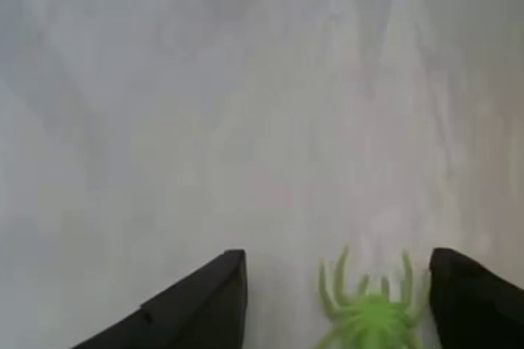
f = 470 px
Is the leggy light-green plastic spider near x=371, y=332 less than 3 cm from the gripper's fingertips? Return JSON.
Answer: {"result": true}
